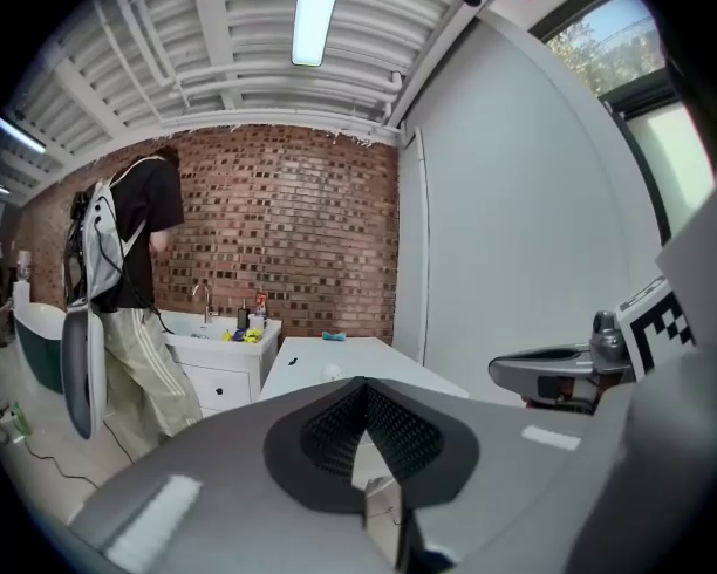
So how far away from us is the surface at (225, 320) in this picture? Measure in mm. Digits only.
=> 1021
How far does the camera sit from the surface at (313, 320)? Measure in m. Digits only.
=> 1.200
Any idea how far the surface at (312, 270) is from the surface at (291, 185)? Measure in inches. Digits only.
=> 26.4
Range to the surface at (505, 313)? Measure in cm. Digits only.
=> 52.1
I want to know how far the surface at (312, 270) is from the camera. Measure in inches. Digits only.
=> 47.7
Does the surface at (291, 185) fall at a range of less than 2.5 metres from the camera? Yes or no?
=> yes
